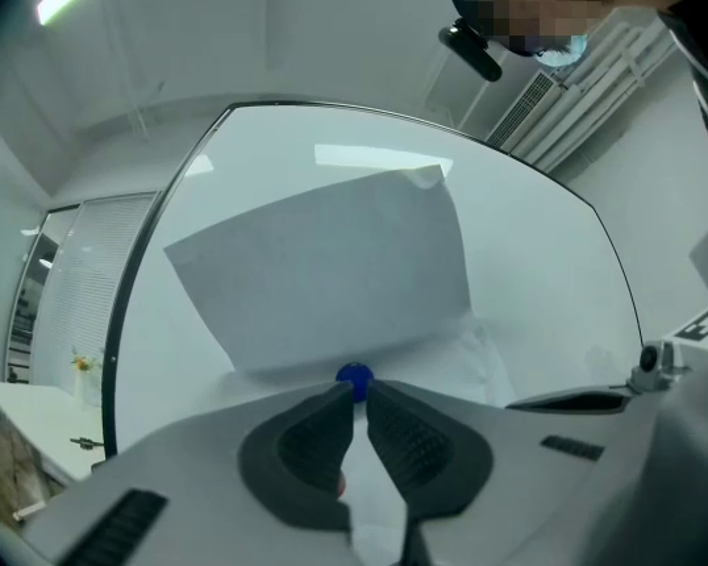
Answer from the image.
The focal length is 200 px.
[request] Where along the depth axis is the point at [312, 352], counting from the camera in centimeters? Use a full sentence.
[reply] From the viewpoint of this photo, the point at [312, 352] is 14.2 centimetres away.
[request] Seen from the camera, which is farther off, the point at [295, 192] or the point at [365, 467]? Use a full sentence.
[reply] In terms of distance to the camera, between the point at [295, 192] and the point at [365, 467] the larger belongs to the point at [295, 192].
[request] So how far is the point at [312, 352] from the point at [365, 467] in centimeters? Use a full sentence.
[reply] In the real scene, the point at [312, 352] and the point at [365, 467] are separated by 9.6 centimetres, point to point.
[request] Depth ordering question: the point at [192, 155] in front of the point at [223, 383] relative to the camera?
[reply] Nope
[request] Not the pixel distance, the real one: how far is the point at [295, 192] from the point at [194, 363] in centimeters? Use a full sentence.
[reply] The Euclidean distance from the point at [295, 192] to the point at [194, 363] measures 18.5 centimetres.
